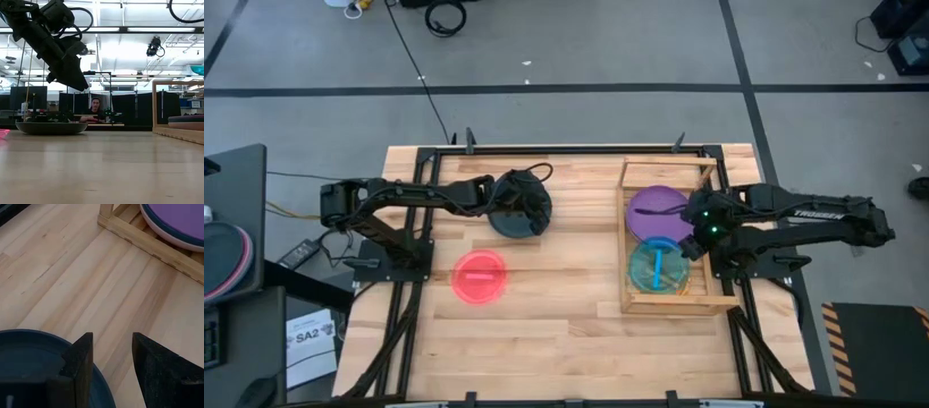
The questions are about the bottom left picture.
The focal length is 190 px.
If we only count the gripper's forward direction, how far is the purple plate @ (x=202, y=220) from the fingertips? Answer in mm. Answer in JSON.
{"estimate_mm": 247}
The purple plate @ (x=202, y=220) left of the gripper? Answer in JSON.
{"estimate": false}
